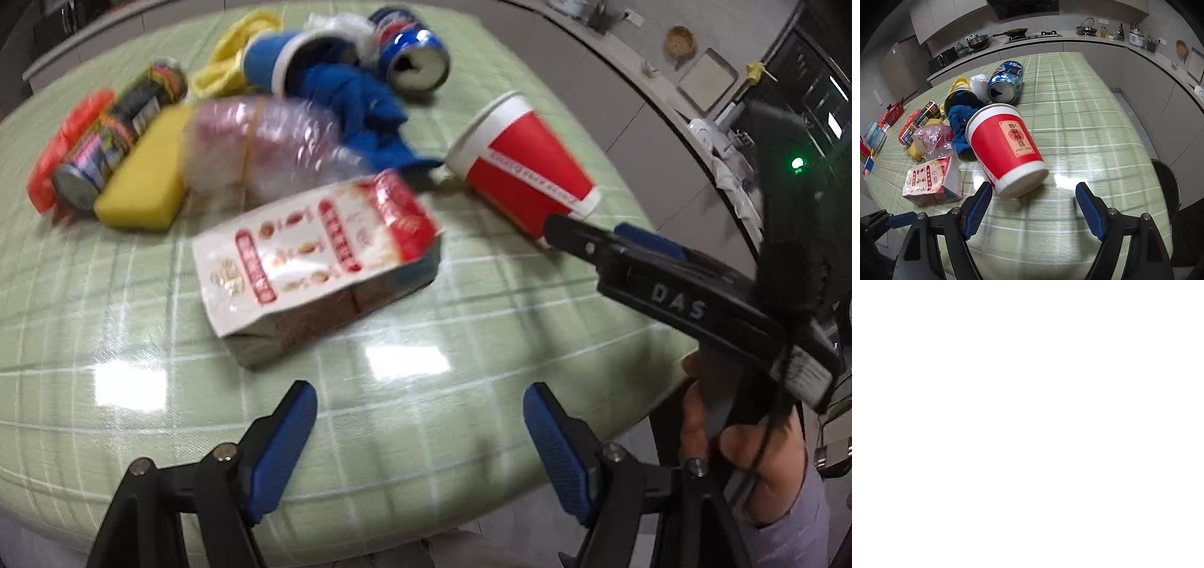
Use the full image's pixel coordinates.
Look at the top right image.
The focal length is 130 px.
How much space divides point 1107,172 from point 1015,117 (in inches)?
4.73

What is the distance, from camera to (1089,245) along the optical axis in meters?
0.095

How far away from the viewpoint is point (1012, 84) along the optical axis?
20.5 cm

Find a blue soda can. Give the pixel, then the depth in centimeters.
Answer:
(1006, 84), 20.2 centimeters

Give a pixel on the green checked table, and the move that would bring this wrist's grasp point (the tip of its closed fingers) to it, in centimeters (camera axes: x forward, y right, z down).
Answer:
(1085, 129), offset (5.0, 7.5, -6.4)

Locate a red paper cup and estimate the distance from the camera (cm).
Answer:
(1006, 146), 10.6 cm

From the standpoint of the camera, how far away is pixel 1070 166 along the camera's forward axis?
0.151 meters

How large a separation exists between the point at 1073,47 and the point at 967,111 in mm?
1636

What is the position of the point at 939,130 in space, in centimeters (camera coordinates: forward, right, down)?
(17.2, -15.1, -2.9)

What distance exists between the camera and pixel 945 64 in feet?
4.799

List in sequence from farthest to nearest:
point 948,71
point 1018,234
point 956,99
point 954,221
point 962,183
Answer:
point 948,71
point 956,99
point 962,183
point 1018,234
point 954,221

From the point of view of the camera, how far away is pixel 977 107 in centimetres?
21.2

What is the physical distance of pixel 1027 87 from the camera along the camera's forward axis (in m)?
0.277

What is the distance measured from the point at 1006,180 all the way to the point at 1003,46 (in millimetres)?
1741

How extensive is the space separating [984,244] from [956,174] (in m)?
0.098

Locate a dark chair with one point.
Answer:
(1165, 183)

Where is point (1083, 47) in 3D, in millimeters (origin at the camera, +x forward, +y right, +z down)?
(1172, 616, -1219)

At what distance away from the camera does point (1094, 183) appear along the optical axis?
133 millimetres

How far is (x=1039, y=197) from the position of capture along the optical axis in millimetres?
136

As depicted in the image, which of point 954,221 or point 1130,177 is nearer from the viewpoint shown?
point 954,221
